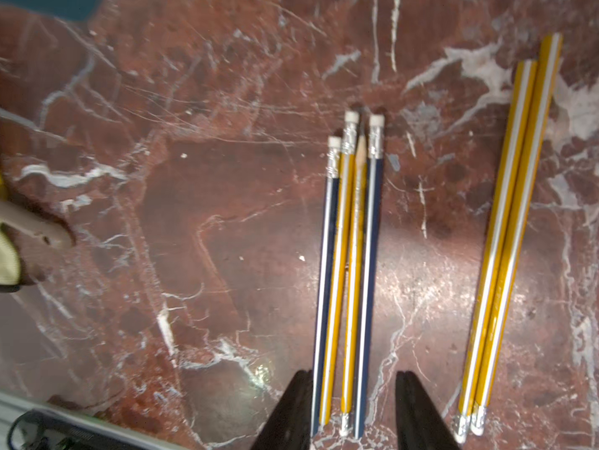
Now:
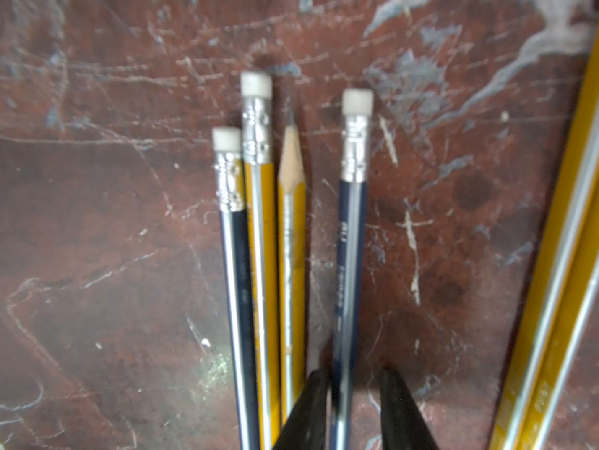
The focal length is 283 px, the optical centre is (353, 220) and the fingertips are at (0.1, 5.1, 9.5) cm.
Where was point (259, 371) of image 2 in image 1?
[333, 274]
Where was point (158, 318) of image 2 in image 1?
[278, 242]
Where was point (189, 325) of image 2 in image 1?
[295, 247]
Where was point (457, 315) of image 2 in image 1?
[448, 246]
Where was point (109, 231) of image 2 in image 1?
[261, 189]
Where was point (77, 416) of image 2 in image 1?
[218, 306]
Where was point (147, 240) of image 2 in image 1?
[280, 194]
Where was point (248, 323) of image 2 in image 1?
[332, 244]
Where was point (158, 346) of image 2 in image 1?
[275, 260]
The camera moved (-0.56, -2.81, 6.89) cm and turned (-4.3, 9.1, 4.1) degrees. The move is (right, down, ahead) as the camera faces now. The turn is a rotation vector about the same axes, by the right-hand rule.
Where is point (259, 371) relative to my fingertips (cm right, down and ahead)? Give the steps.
Match in image 1: (333, 274)
Lens distortion: small
With the camera's turn undone = (333, 274) rotated by (4.3, -9.1, -4.1) degrees = (291, 256)
Parallax in y = 256 − 371 = -115 px
Pixels from centre = 256 − 220 = 36 px
Depth = (focal length × move down − pixels from centre × move ahead) / parallax = (283 × (-2.81) − 36 × 6.89) / (-115) = (-795.23 − 248.04) / (-115) = -1043.27 / (-115) = 9.1 cm
Right of the camera ≈ -3.0 cm
Down from the camera ≈ 4.5 cm
Offset = (right, down, depth) − fingertips = (-3.0, 4.5, 9.1) − (0.1, 5.1, 9.5) = (-3.1, -0.6, -0.4) cm
Would the fingertips close on that exact spot? maybe
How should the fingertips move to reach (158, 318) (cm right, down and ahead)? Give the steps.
Match in image 1: (278, 242)
Lens distortion: small
With the camera's turn undone = (278, 242) rotated by (4.3, -9.1, -4.1) degrees = (229, 229)
Parallax in y = 229 − 318 = -89 px
Pixels from centre = 229 − 220 = 9 px
Depth = (focal length × move down − pixels from centre × move ahead) / parallax = (283 × (-2.81) − 9 × 6.89) / (-89) = (-795.23 − 62.01) / (-89) = -857.24 / (-89) = 9.6 cm
Right of the camera ≈ -6.6 cm
Down from the camera ≈ 3.1 cm
Offset = (right, down, depth) − fingertips = (-6.6, 3.1, 9.6) − (0.1, 5.1, 9.5) = (-6.7, -2.0, 0.1) cm
Would the fingertips close on that exact spot? no
